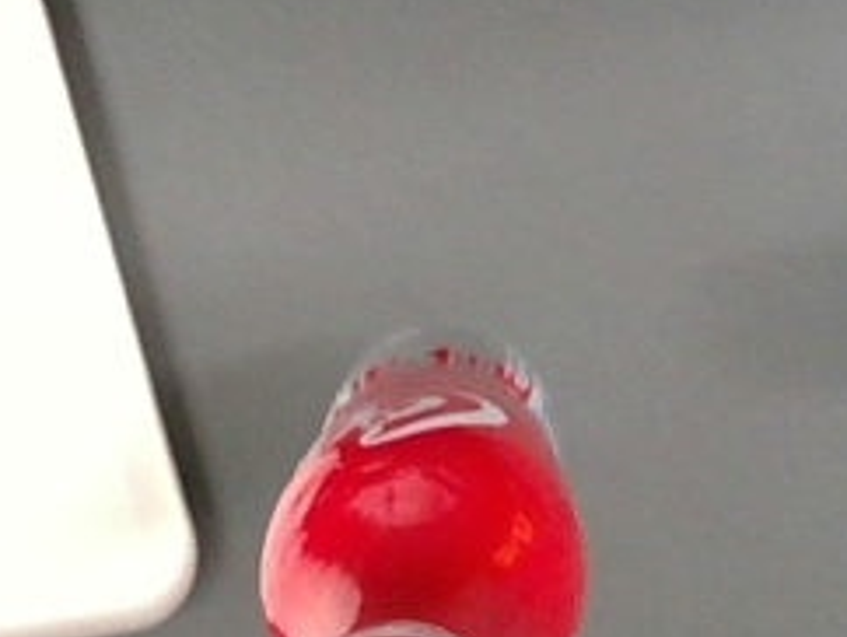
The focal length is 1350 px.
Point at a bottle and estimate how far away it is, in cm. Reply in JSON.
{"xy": [421, 558], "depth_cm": 18.1}
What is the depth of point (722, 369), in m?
0.49
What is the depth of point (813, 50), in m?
0.46
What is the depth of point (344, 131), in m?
0.47
